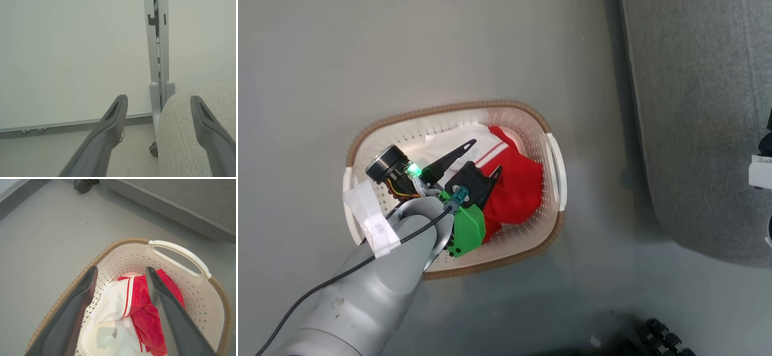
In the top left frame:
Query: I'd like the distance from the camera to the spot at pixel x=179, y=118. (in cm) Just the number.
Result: 30
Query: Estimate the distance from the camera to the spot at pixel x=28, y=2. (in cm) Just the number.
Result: 58
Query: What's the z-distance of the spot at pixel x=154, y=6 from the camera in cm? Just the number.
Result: 53
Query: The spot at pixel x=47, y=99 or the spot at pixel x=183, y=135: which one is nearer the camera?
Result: spot at pixel x=183, y=135
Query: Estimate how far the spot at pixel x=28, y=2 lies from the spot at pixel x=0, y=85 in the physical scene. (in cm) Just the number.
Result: 36
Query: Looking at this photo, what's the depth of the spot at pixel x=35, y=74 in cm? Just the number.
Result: 70
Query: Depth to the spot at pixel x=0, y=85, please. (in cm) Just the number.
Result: 74
